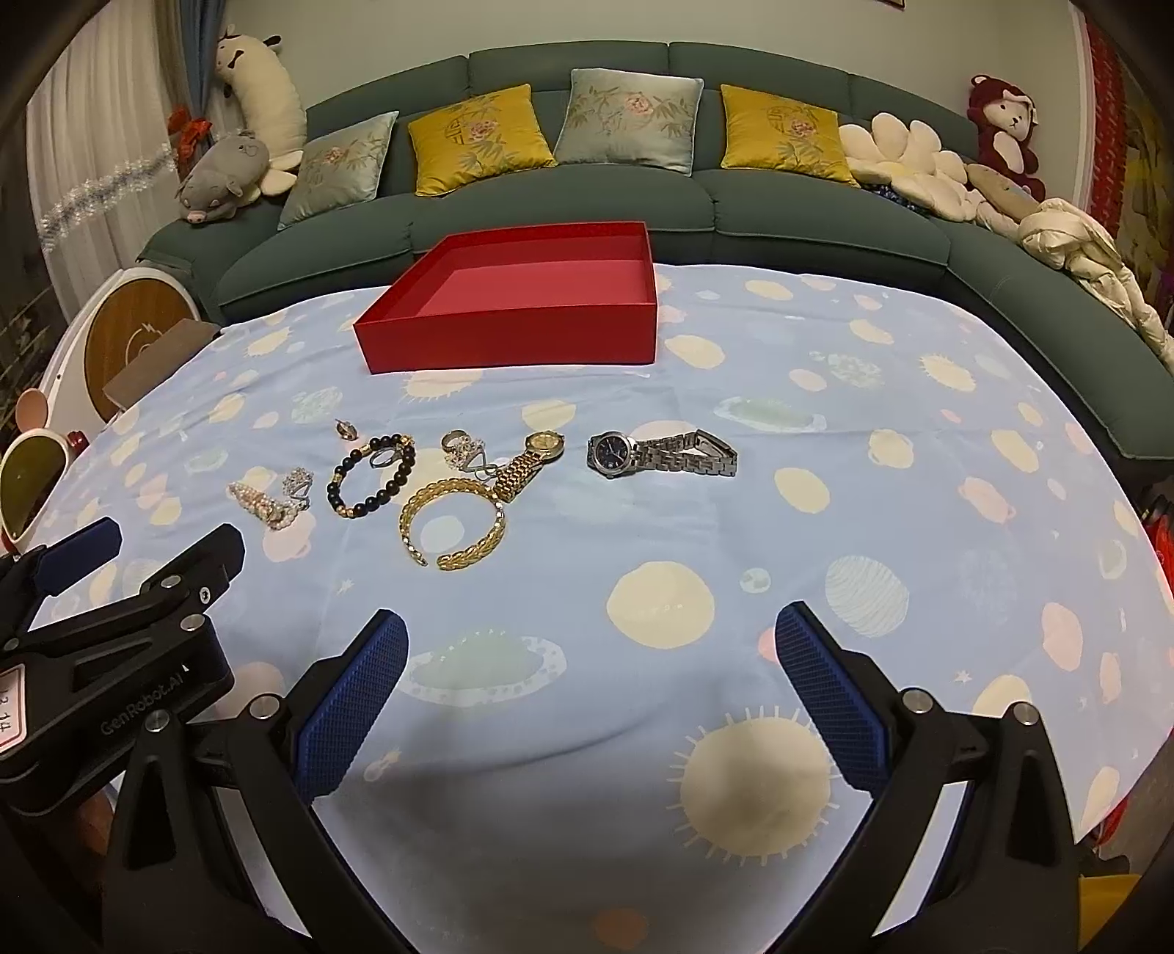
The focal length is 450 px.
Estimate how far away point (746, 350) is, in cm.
34.1
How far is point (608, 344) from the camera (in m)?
0.320
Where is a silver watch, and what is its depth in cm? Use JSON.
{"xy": [613, 455], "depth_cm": 25.6}
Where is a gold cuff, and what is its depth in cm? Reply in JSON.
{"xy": [454, 485], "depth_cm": 25.4}
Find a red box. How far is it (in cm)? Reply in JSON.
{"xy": [532, 293], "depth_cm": 44.1}
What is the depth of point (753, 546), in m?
0.212
